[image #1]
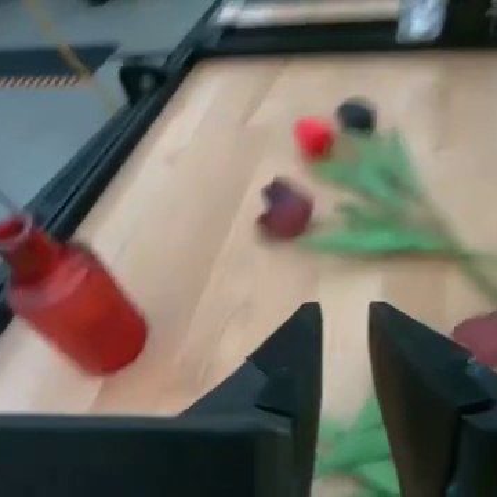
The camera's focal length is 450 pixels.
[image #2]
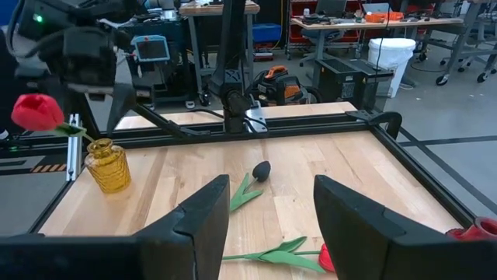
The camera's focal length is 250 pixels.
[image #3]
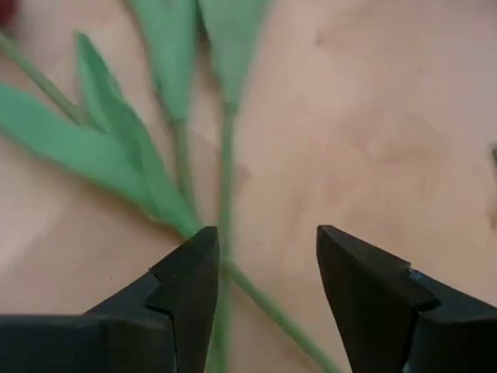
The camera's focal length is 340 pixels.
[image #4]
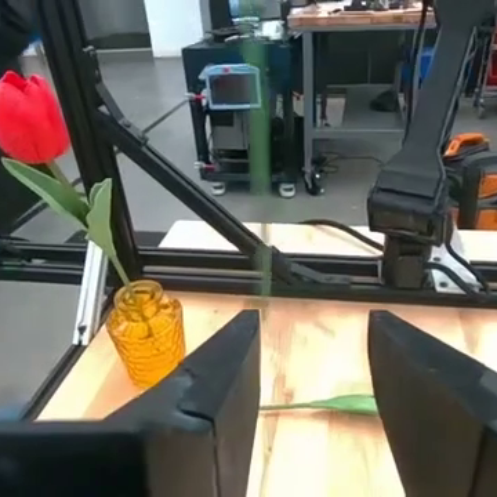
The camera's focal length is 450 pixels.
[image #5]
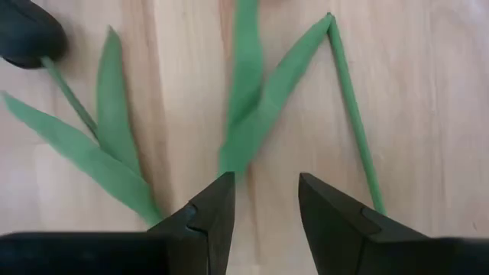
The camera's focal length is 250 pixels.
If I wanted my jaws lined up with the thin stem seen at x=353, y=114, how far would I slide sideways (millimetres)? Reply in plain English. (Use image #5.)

Around 43 mm to the right.

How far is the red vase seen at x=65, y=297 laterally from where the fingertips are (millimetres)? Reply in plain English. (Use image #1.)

154 mm to the left, more or less.

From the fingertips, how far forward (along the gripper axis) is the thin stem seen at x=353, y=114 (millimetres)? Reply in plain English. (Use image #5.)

Something like 23 mm.

